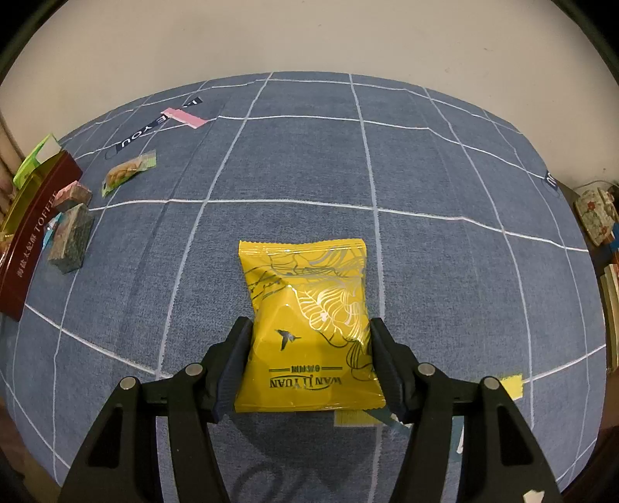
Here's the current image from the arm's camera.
**Find the distance between the surface at [428, 375] and the camera.**
7.0 cm

**How far is the blue checked tablecloth at [425, 193] from me, looking through this camera?**
17.0 cm

**From where this photo was taken, how far away is the surface at [381, 269]?**
14.0 cm

**I want the one farther from the camera, the green-ended snack at [127, 171] or the yellow snack bag at [310, 320].**
the green-ended snack

**Is the surface at [341, 161] further back in the scene than the surface at [329, 303]? Yes or no?**
yes

**Tell me how far into the scene the surface at [455, 399] sits, measured from the camera.**
6.0 cm

**closer one? the surface at [316, 227] / the surface at [248, 356]**
the surface at [248, 356]

**Tell me the distance between the blue checked tablecloth at [425, 193] and the surface at [455, 399].**
15.7 cm

